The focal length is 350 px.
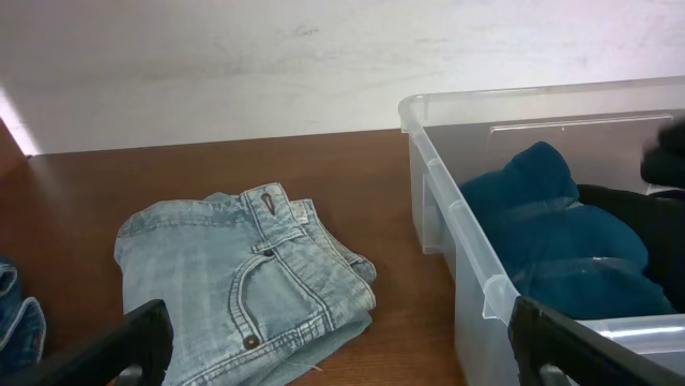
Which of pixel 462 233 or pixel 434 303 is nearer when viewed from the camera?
pixel 462 233

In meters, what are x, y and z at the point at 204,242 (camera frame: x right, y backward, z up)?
(-0.130, -0.326, -0.046)

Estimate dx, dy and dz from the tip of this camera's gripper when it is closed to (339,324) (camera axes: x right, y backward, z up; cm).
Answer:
(-0.1, -14.7, -5.7)

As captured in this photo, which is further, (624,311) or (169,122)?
(169,122)

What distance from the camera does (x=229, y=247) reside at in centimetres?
32.7

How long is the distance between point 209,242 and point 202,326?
4.12 inches

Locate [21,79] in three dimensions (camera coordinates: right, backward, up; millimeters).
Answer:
(-521, -559, 185)

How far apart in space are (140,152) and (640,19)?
846mm

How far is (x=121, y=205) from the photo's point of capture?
46.7 cm

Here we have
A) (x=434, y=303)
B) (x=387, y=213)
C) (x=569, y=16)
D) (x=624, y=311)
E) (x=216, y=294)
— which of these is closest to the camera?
(x=624, y=311)

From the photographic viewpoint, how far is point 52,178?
0.55m

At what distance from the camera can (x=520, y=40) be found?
550 millimetres

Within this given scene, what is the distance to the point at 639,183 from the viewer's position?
15.58 inches

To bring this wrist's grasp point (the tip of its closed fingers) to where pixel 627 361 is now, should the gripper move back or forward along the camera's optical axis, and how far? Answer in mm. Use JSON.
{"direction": "back", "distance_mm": 35}

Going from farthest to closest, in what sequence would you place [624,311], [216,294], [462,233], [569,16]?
1. [569,16]
2. [216,294]
3. [624,311]
4. [462,233]

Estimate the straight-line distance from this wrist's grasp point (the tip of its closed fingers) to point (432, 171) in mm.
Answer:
158

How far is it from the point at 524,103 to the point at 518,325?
1.034 feet

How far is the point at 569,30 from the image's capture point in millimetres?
543

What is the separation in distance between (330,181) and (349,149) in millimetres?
100

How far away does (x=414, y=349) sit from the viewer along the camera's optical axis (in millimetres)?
269

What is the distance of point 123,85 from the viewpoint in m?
0.57

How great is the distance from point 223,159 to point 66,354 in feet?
1.73

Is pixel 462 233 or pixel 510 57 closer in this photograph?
pixel 462 233

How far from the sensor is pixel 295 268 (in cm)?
29.6

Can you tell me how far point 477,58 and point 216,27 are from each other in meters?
0.41

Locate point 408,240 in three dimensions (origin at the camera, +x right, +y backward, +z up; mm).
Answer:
(70, -374, -50)

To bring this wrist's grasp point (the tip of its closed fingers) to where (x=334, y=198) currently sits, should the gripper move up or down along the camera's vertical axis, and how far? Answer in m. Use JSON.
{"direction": "up", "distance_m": 0.028}
